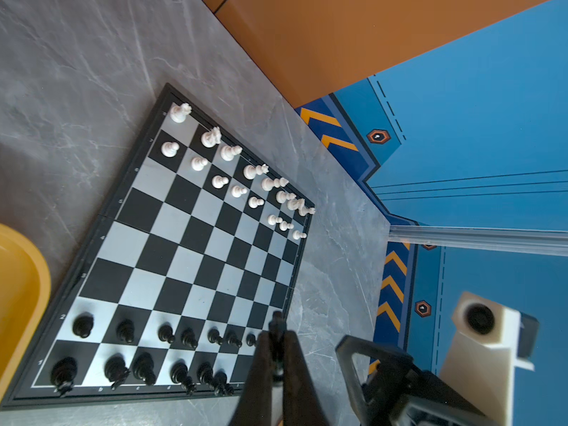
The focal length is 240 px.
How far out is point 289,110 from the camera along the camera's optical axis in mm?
462

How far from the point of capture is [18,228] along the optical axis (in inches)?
8.08

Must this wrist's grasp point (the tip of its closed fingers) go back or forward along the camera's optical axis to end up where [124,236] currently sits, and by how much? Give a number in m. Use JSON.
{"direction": "forward", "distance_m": 0.150}

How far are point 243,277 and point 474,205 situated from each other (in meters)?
0.608

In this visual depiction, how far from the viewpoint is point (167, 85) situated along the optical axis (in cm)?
27.6

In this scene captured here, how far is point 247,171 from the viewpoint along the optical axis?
35.4 cm

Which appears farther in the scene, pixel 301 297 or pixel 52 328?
pixel 301 297

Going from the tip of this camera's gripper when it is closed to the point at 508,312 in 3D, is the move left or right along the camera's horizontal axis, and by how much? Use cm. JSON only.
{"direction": "right", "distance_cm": 16.6}

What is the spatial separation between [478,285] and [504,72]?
0.573m

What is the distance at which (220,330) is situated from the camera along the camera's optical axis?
1.080ft

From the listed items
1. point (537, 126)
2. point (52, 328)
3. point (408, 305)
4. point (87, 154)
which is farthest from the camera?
point (408, 305)

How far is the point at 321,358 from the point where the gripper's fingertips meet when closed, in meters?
0.514

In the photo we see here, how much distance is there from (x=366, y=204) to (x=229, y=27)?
52.7 centimetres

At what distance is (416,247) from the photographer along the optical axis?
0.824 metres

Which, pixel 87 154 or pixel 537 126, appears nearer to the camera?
pixel 87 154

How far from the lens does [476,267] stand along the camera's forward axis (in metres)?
0.705

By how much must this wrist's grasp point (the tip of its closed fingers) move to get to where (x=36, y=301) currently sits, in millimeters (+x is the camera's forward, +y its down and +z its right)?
(76, 11, -178)

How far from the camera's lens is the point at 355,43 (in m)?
0.343

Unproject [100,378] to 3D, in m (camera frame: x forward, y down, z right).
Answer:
(0.233, 0.153, -0.181)

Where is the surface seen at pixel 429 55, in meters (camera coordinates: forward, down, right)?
(0.330, -0.203, 0.200)

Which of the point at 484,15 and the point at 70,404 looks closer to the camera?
the point at 70,404

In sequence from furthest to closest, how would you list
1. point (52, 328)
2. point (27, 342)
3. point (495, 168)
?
1. point (495, 168)
2. point (52, 328)
3. point (27, 342)

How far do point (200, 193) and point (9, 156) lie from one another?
6.69 inches

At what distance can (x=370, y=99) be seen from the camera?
0.423 meters

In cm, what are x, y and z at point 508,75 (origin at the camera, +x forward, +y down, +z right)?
(32.4, -17.2, 30.0)

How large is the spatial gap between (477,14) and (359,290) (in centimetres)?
56.5

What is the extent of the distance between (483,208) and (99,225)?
784 millimetres
